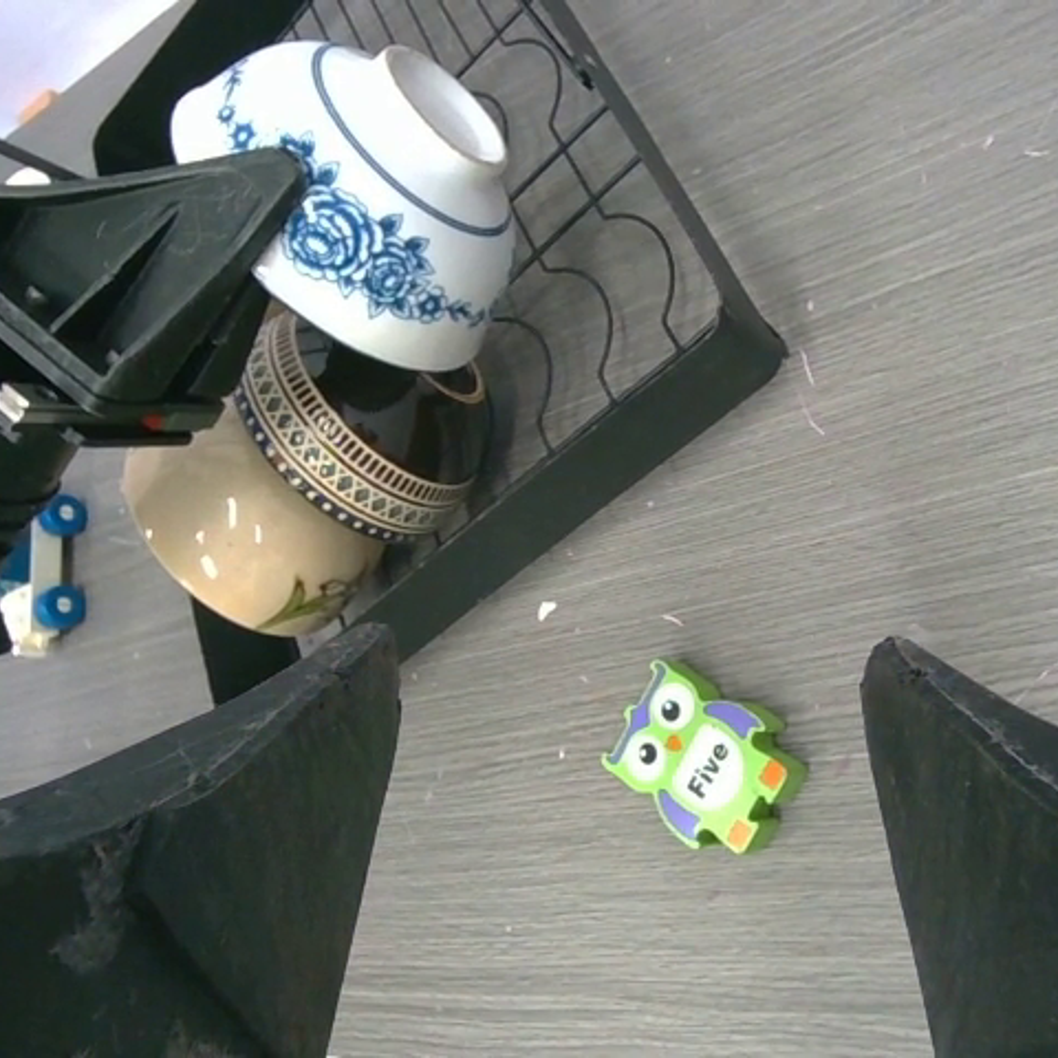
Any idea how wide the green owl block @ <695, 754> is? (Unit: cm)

About 6.6 centimeters

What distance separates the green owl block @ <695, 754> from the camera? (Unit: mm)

About 352 millimeters

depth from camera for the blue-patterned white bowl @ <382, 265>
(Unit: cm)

About 27.4 centimeters

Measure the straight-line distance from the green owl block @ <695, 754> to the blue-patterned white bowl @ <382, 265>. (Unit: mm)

About 200 millimeters

